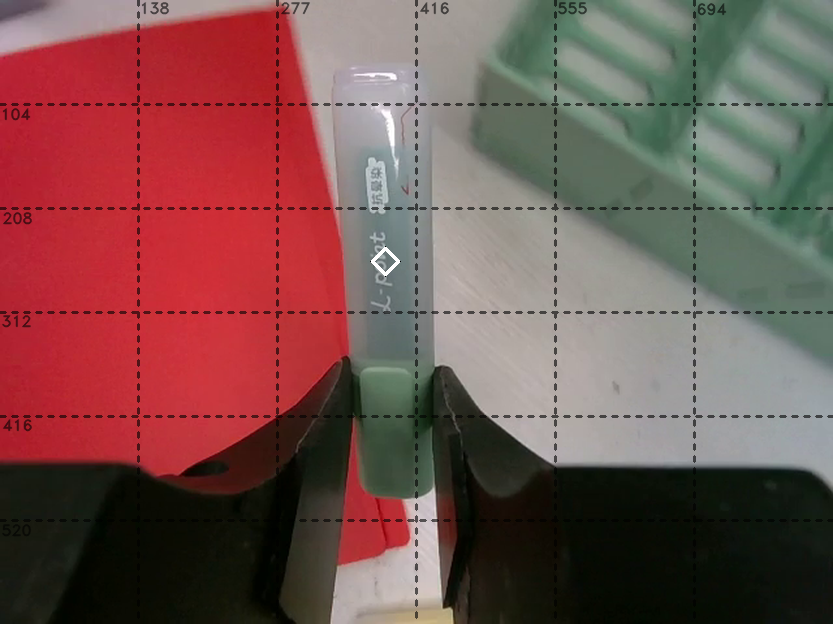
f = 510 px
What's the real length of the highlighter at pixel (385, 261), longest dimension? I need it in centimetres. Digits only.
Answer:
11.0
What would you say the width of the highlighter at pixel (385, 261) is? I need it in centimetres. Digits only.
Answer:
2.2
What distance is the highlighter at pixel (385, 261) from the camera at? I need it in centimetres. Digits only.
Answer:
12.3
